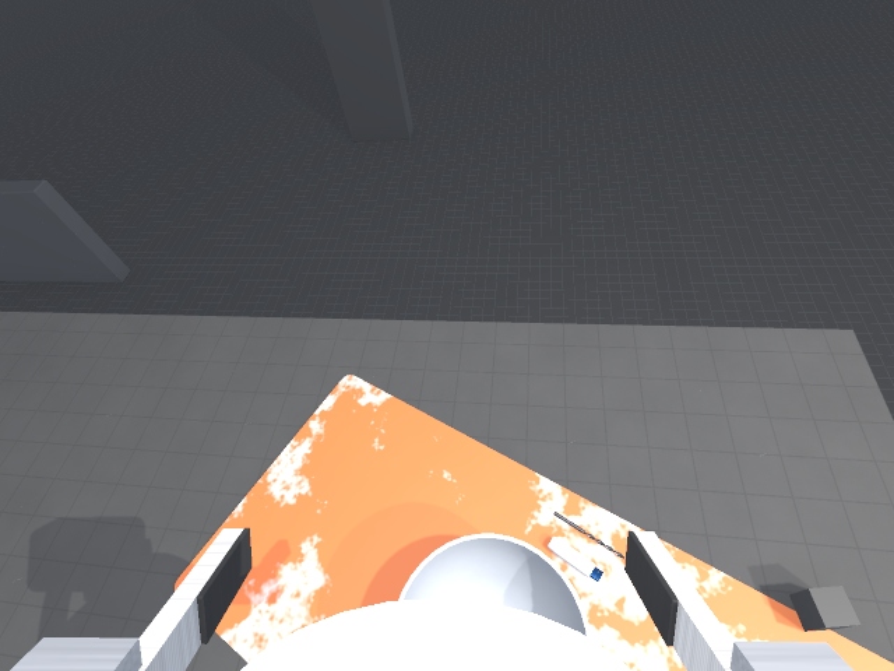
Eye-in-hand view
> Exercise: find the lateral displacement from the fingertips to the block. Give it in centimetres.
24.4 to the right
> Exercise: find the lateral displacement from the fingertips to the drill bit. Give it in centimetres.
11.4 to the right
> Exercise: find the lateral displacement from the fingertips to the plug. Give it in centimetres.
9.9 to the right
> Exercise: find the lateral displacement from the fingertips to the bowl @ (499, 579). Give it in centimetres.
4.2 to the right
